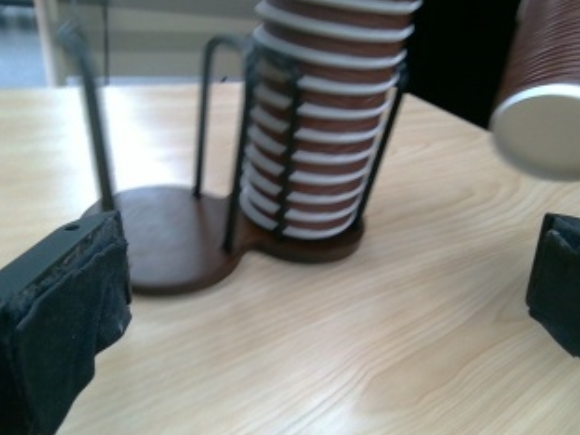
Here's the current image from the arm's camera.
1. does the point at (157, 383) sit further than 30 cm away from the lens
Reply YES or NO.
NO
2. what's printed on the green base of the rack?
The base is dark brown, not green
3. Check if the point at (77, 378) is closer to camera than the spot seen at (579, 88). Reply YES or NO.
YES
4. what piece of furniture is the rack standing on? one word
Table
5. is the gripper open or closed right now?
Open, jaws wide apart
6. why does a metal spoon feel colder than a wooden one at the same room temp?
Metal conducts heat away from your hand faster than wood does.
